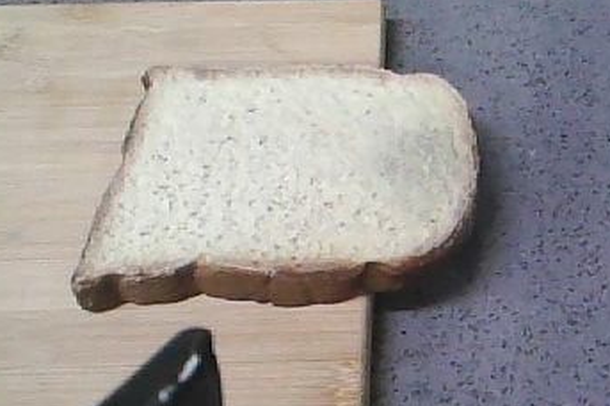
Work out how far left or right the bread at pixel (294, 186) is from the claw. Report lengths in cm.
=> left by 5.5cm
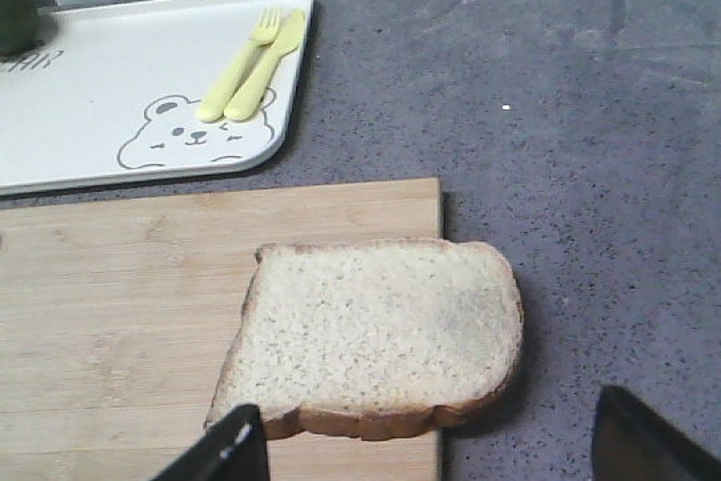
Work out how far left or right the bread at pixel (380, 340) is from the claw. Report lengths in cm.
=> left by 2.4cm
